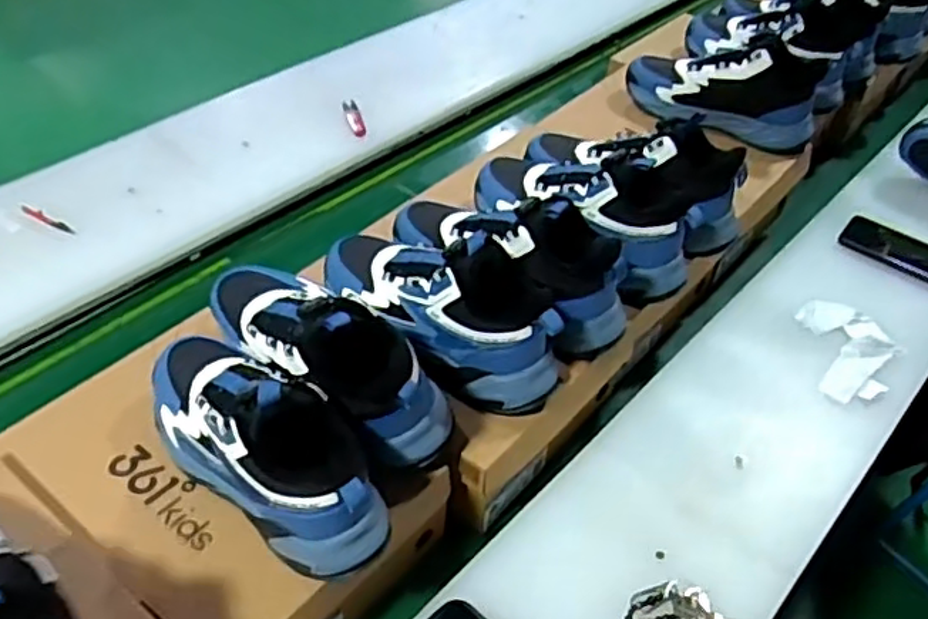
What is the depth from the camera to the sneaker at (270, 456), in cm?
61.8
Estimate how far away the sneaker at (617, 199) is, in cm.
85.7
